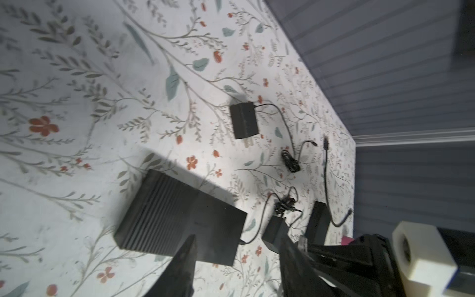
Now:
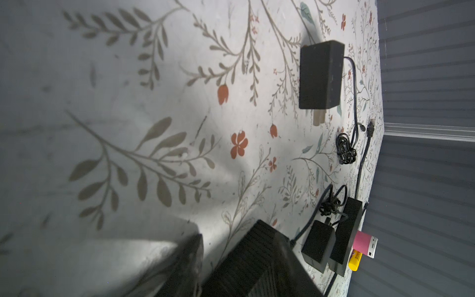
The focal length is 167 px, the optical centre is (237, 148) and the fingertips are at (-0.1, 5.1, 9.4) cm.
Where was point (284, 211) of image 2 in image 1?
[235, 204]
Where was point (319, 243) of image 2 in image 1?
[273, 231]
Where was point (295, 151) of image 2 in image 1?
[237, 164]
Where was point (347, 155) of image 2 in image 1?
[292, 165]
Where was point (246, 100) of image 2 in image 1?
[193, 140]
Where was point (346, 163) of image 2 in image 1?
[295, 171]
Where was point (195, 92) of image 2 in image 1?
[164, 141]
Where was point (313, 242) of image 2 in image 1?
[269, 230]
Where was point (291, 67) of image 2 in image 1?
[223, 118]
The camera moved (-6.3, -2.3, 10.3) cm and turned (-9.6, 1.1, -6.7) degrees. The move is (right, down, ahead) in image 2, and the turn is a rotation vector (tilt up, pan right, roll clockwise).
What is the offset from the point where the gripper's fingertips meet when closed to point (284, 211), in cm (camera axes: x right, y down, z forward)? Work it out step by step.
Match in image 1: (235, 204)
Lens distortion: small
With the camera's turn undone = (235, 204) rotated by (9.6, -1.1, 6.7) degrees = (227, 174)
Shift in x = 227 - 284 = -57 px
Pixels from centre = 227 - 237 = -10 px
Depth = (focal length * move right - pixels from centre * move ahead) / shift = (167 * (-6.3) - (-10) * 10.3) / (-57) = (-1052.1 - (-103)) / (-57) = -949.1 / (-57) = 16.7 cm
Right of the camera: about 4.7 cm
Down from the camera: about 5.9 cm
Offset = (right, down, depth) - fingertips = (4.7, 5.9, 16.7) - (-0.1, 5.1, 9.4) = (4.8, 0.8, 7.3) cm
Would closing now pinch that exact spot? no
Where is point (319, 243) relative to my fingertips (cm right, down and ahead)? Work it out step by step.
Match in image 1: (273, 231)
Lens distortion: small
With the camera's turn undone = (273, 231) rotated by (9.6, -1.1, 6.7) degrees = (260, 201)
Shift in x = 260 - 319 = -59 px
Pixels from centre = 260 - 237 = 23 px
Depth = (focal length * move right - pixels from centre * move ahead) / shift = (167 * (-6.3) - 23 * 10.3) / (-59) = (-1052.1 - 236.9) / (-59) = -1289 / (-59) = 21.8 cm
Right of the camera: about 10.8 cm
Down from the camera: about 11.6 cm
Offset = (right, down, depth) - fingertips = (10.8, 11.6, 21.8) - (-0.1, 5.1, 9.4) = (10.9, 6.5, 12.4) cm
Would closing now pinch that exact spot? no
